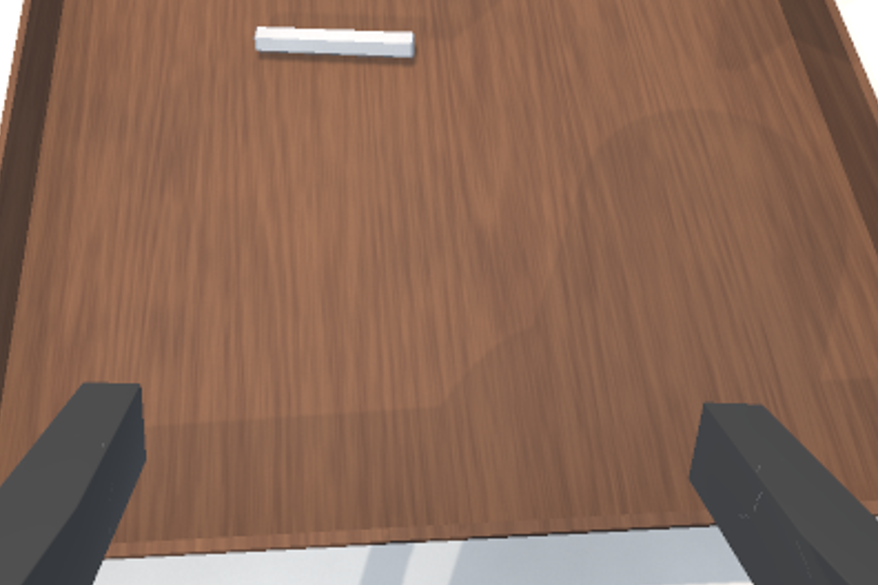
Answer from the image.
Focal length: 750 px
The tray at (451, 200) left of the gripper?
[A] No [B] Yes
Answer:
[A]
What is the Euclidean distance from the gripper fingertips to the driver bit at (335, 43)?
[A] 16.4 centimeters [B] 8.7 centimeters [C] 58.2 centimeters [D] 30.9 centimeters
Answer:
[A]
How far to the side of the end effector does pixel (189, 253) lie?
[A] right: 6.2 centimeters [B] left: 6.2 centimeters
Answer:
[B]
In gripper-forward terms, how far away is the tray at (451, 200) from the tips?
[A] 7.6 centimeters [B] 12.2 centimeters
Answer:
[B]
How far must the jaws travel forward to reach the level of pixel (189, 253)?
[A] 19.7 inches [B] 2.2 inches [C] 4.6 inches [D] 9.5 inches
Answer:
[C]
